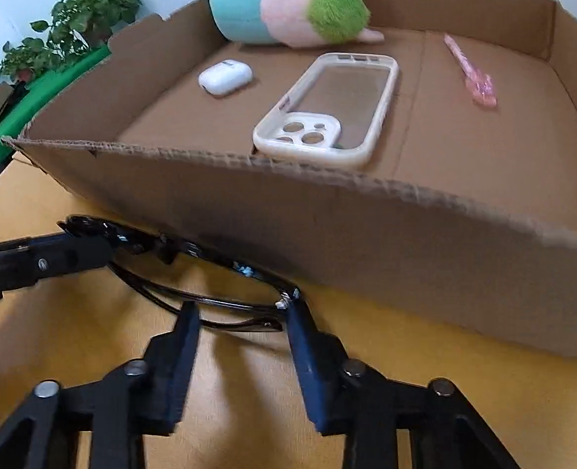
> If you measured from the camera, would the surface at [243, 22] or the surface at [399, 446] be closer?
surface at [399, 446]
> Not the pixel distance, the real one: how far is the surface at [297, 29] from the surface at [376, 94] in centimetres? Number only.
10.8
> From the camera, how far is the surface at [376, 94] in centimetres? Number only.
20.5
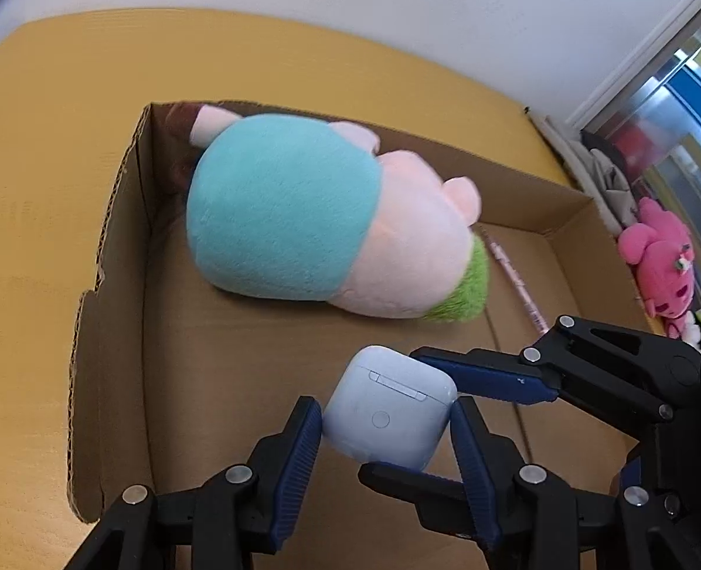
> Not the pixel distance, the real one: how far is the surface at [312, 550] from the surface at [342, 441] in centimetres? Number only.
9.4
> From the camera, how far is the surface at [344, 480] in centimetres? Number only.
17.8
